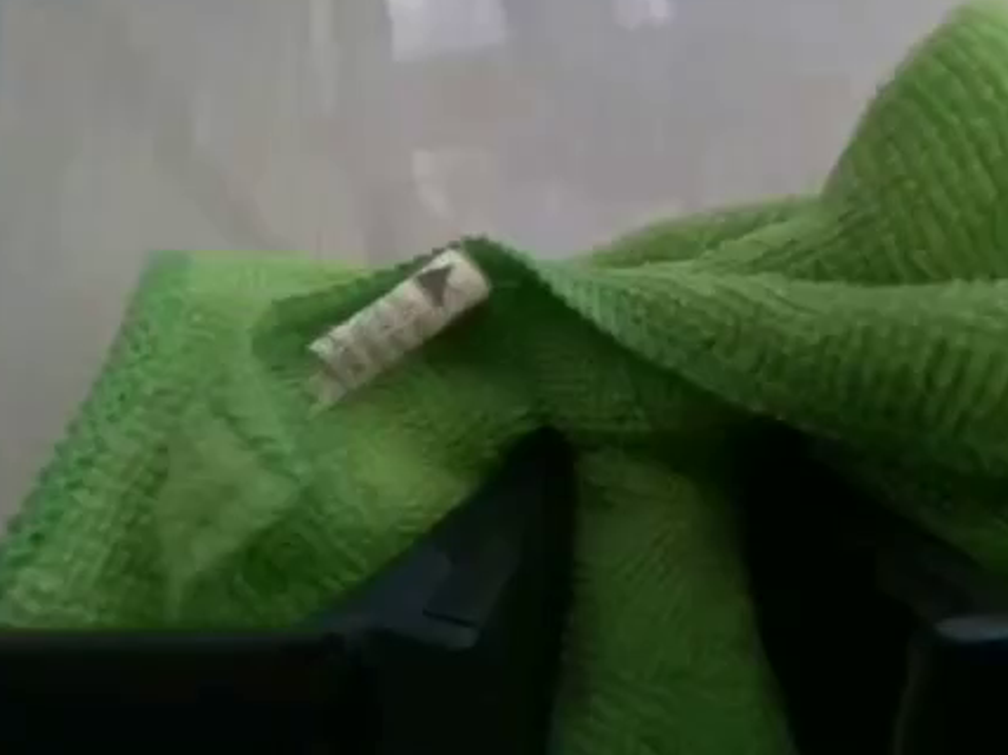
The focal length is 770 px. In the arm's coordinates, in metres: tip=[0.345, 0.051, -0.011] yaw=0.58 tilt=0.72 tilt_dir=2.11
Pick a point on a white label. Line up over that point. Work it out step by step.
White label: at (397, 319)
Spot straight below the gripper: (663, 470)
Offset right in the image ≈ -0.035 m
Offset up in the image ≈ 0.014 m
Image right, in the arm's axes = (cos(yaw), sin(yaw)) = (cos(0.58), sin(0.58)) = (0.836, 0.548)
Image up, in the arm's axes = (-sin(yaw), cos(yaw)) = (-0.548, 0.836)
Move = offset right × image right + offset up × image up = -0.035 × (0.836, 0.548) + 0.014 × (-0.548, 0.836) = (-0.037, -0.007) m
Target = tip + move = (0.345, 0.051) + (-0.037, -0.007) = (0.308, 0.044) m
Distance to move = √((-0.037)² + (-0.007)²) = 0.038 m
Lined up to begin with (within 0.02 m)? 0.038 ≥ 0.02, so no
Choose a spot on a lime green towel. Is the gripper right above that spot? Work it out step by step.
Lime green towel: at (650, 529)
Spot straight below the gripper: (663, 470)
Offset right in the image ≈ -0.004 m
Offset up in the image ≈ -0.011 m
Image right, in the arm's axes = (cos(yaw), sin(yaw)) = (cos(0.58), sin(0.58)) = (0.836, 0.548)
Image up, in the arm's axes = (-sin(yaw), cos(yaw)) = (-0.548, 0.836)
Move = offset right × image right + offset up × image up = -0.004 × (0.836, 0.548) + (-0.011) × (-0.548, 0.836) = (0.003, -0.011) m
Target = tip + move = (0.345, 0.051) + (0.003, -0.011) = (0.348, 0.040) m
Distance to move = √(0.003² + (-0.011)²) = 0.011 m
Lined up (within 0.02 m)? 0.011 < 0.02, so yes
